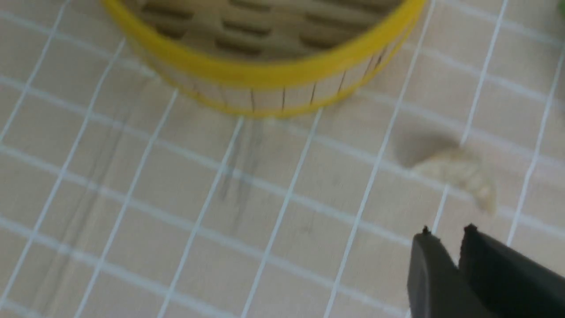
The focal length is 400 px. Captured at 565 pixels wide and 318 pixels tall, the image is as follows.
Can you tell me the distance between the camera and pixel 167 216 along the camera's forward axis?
26.3 centimetres

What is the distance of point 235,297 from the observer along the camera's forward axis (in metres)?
0.255

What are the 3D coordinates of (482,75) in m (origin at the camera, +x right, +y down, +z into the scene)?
(0.134, -0.063, 0.281)

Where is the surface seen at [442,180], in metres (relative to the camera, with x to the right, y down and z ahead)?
(0.101, 0.010, 0.269)

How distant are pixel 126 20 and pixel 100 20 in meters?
0.089

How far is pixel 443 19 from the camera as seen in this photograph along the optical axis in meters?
0.287

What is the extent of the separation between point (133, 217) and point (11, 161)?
91mm

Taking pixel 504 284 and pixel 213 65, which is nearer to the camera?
pixel 504 284

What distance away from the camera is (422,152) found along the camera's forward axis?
0.272 meters

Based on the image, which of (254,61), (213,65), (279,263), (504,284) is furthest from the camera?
(279,263)

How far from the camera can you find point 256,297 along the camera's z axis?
255 millimetres

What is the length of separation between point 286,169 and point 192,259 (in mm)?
85

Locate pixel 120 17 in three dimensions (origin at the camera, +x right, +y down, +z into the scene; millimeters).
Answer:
(-91, -80, 215)

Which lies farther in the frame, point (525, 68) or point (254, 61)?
point (525, 68)

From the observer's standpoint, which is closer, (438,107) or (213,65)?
(213,65)

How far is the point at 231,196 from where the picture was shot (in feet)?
0.872

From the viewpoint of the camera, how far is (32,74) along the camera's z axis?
27.8 centimetres

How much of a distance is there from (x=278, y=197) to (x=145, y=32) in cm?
12.6

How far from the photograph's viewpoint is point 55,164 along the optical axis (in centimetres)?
26.8

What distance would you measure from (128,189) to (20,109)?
3.73 inches

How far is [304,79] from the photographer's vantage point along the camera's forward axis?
0.711 feet

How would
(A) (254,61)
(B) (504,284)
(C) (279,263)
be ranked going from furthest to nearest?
1. (C) (279,263)
2. (A) (254,61)
3. (B) (504,284)

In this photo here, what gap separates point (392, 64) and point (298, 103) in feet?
0.260
